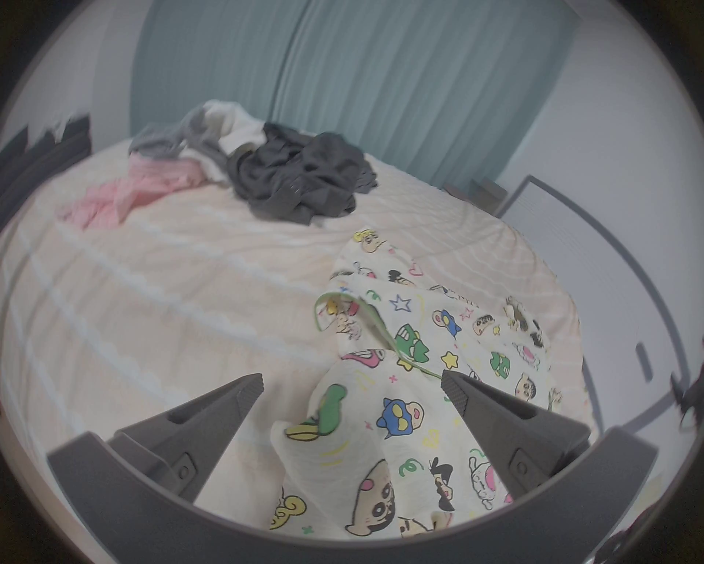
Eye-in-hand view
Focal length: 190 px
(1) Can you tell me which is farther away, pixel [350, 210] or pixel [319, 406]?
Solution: Pixel [350, 210].
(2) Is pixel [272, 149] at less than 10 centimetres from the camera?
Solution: No.
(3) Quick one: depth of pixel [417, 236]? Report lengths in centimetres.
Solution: 41.2 centimetres.
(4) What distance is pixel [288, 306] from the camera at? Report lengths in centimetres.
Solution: 19.0 centimetres.
